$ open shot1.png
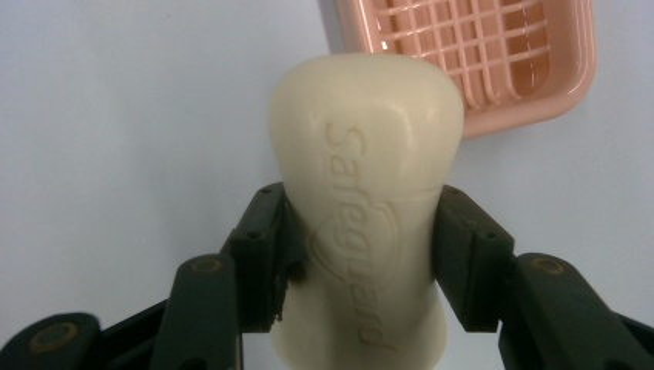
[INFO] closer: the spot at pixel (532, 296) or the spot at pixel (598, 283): the spot at pixel (532, 296)
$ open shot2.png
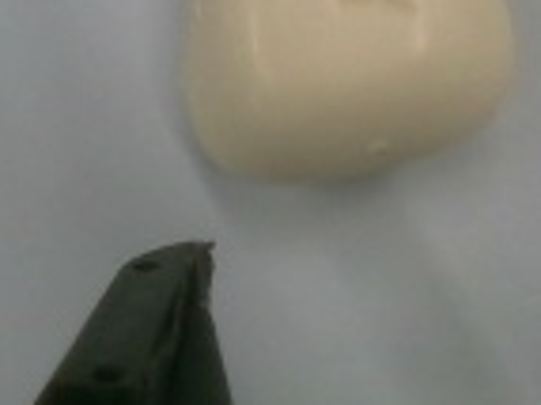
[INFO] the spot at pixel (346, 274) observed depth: 15.3 cm
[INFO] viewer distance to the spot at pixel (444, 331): 15.3 cm
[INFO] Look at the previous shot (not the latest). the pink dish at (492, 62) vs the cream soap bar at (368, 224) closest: the cream soap bar
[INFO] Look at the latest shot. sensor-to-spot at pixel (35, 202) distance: 15.5 cm
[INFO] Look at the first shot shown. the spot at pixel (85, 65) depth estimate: 15.0 cm
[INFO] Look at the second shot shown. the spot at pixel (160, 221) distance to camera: 15.4 cm
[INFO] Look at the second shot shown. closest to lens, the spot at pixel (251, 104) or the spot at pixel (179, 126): the spot at pixel (251, 104)
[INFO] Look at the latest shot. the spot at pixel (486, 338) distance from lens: 15.2 cm
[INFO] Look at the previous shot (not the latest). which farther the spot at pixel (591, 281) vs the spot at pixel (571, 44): the spot at pixel (591, 281)
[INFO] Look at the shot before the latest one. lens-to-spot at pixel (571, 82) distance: 13.4 cm
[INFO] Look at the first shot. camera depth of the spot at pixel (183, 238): 16.6 cm
